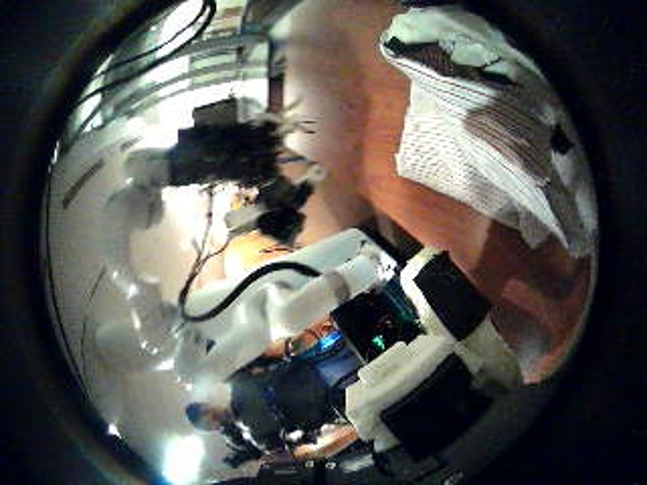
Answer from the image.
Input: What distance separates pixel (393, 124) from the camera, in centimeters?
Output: 18.7 cm.
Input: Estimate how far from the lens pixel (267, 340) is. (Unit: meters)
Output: Maybe 0.301 m.
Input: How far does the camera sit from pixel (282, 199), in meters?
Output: 0.214 m.
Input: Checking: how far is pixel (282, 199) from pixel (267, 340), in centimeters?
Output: 31.2 cm or so.
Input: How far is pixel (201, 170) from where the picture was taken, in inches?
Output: I'd estimate 5.6 in.
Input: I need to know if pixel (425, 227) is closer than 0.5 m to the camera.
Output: Yes.
